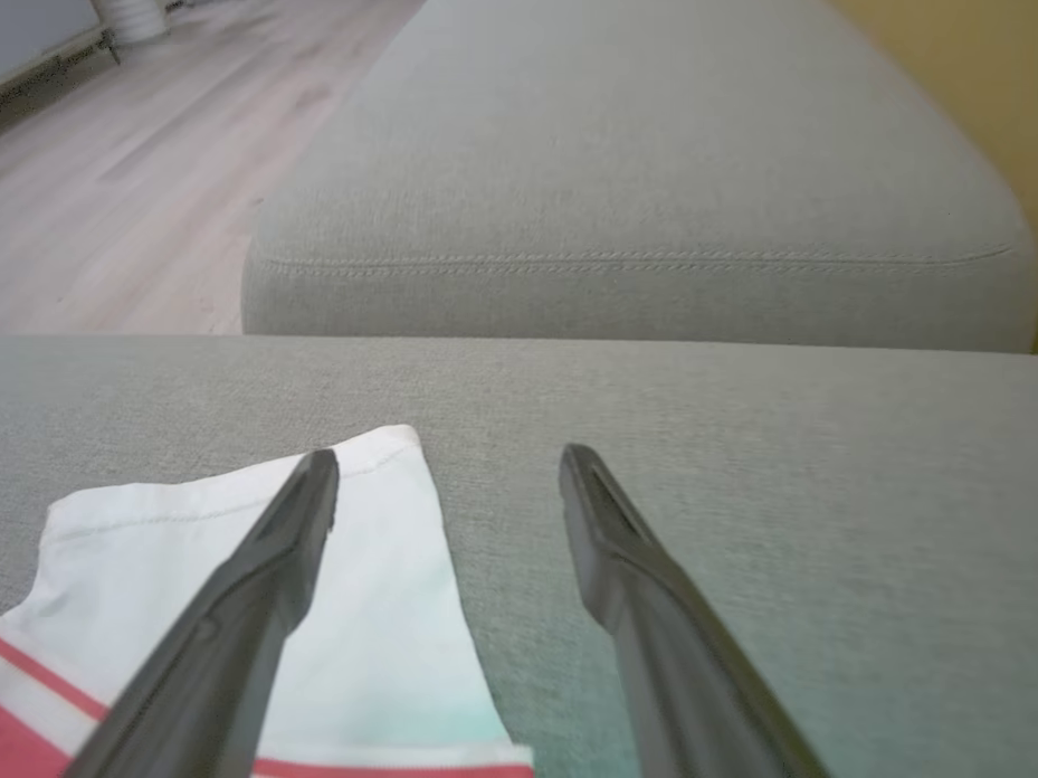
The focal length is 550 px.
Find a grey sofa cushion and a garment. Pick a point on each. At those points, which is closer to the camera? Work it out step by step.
Grey sofa cushion: at (630, 155), depth ≈ 37.4 cm
Garment: at (381, 703), depth ≈ 13.7 cm
Depths: 13.7 < 37.4
Closer: garment
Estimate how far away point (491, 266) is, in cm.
36.6
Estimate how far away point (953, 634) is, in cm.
13.5
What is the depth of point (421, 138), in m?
0.437
